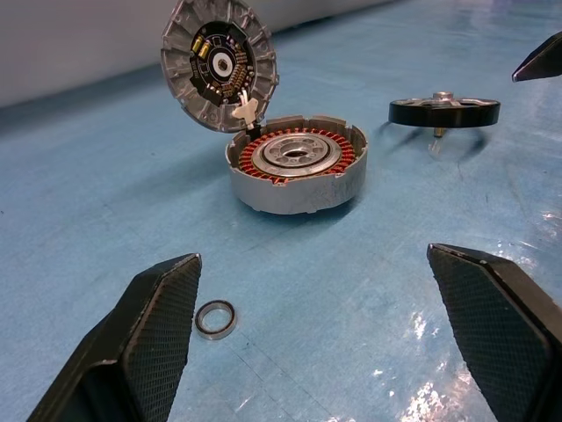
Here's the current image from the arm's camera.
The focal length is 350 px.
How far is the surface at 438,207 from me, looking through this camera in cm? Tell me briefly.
Maybe 21.7 cm.

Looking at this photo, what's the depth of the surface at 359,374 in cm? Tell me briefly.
The camera is 14.0 cm from the surface at 359,374.

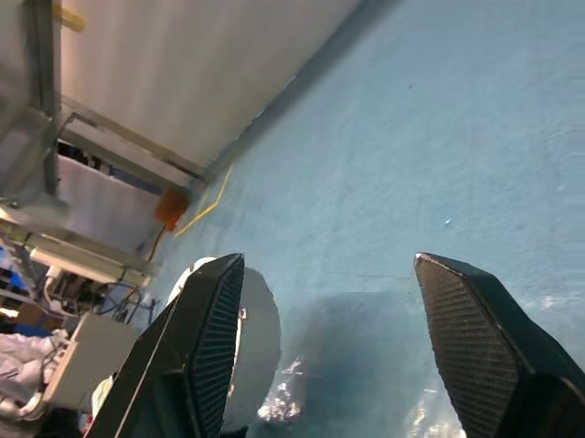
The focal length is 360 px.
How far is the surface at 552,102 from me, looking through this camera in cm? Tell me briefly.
Maybe 20.9 cm.

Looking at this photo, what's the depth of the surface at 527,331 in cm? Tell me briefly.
The camera is 6.5 cm from the surface at 527,331.

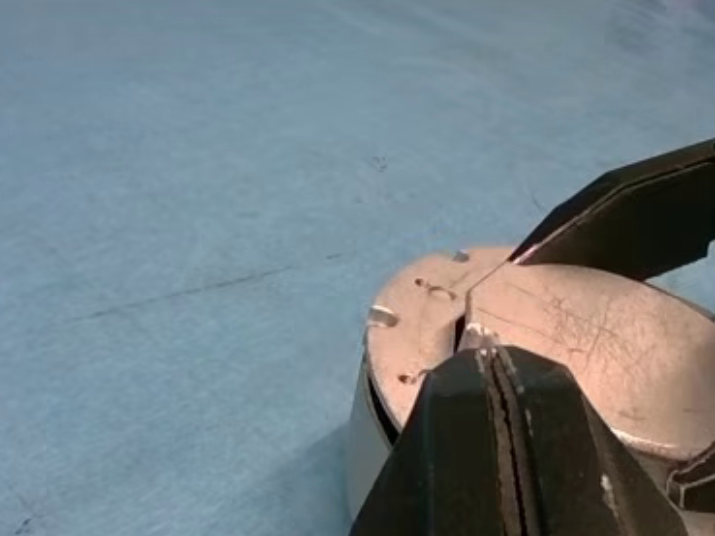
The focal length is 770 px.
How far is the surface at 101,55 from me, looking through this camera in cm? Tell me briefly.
Maybe 32.7 cm.

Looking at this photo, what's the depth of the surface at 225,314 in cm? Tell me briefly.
The camera is 19.8 cm from the surface at 225,314.

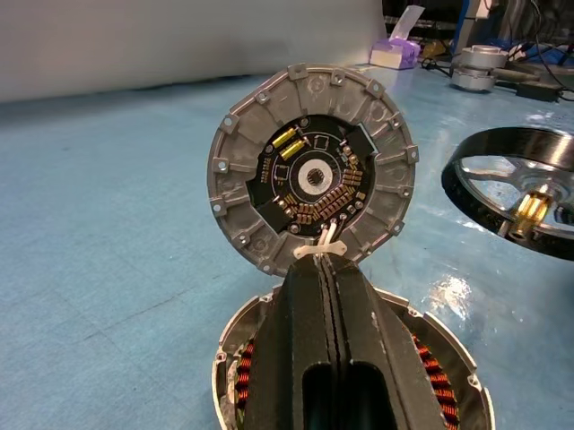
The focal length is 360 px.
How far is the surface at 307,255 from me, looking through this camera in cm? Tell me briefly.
Maybe 9.6 cm.

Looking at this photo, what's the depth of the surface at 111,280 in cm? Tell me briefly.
The camera is 19.3 cm from the surface at 111,280.

